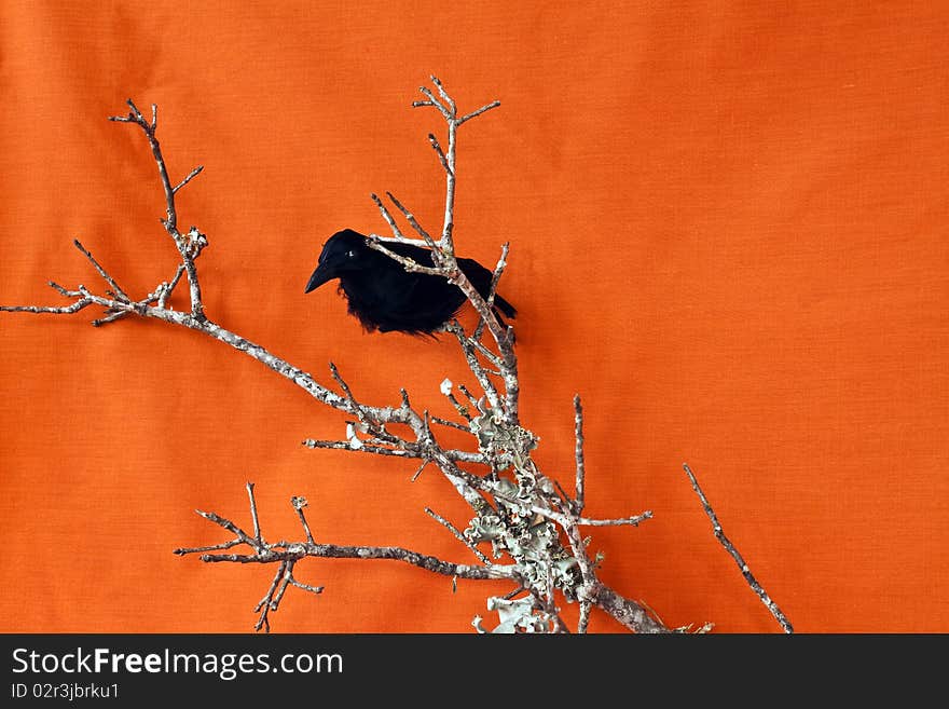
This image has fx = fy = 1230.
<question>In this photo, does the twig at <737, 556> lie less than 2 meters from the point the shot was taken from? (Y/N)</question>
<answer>Y</answer>
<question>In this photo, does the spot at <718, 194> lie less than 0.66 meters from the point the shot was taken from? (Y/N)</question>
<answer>N</answer>
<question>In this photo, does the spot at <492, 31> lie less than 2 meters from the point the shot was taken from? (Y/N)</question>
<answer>Y</answer>
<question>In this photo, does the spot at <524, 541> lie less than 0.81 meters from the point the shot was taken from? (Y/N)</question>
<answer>N</answer>
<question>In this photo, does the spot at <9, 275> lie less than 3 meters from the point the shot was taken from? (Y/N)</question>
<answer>Y</answer>
